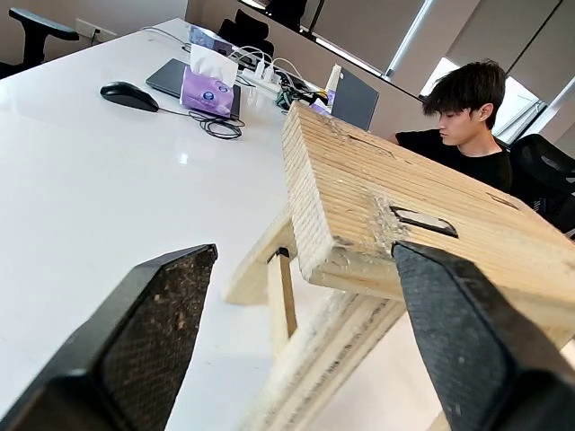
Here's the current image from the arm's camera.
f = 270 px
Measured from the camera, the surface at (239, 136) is 66.9 cm away.
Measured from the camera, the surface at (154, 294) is 6.4 cm away.
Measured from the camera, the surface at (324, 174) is 13.6 cm away.
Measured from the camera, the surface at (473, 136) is 95.8 cm away.
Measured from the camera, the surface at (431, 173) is 21.5 cm away.
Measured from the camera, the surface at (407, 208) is 14.6 cm away.
